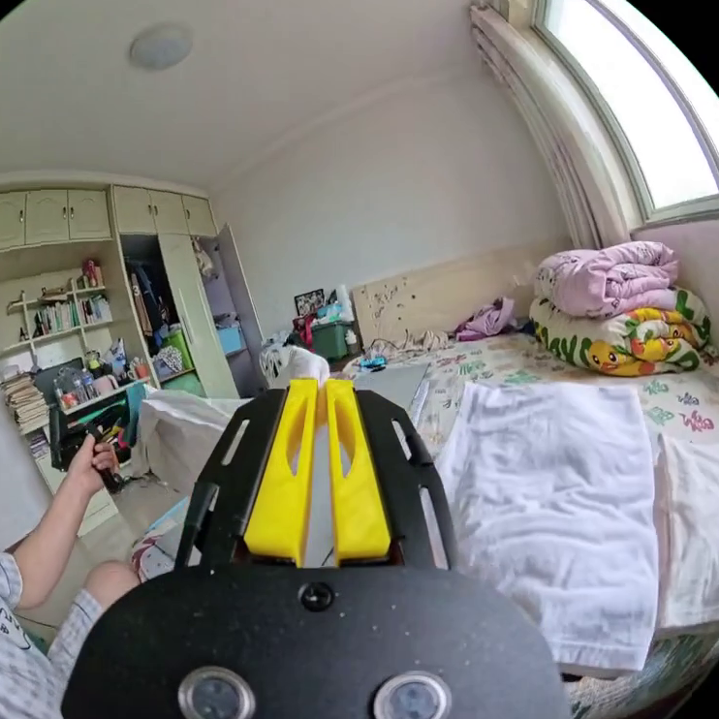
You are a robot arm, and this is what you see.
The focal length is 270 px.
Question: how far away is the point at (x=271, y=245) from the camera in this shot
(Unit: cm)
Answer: ~338.8 cm

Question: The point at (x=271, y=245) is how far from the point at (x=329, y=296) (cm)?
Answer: ~110.6 cm

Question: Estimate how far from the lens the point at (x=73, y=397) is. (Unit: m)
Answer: ~1.694 m

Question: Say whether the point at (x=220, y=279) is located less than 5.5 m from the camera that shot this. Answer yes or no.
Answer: yes

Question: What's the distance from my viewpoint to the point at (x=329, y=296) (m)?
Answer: ~3.304 m

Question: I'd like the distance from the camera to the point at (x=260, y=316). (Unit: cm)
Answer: ~366.4 cm

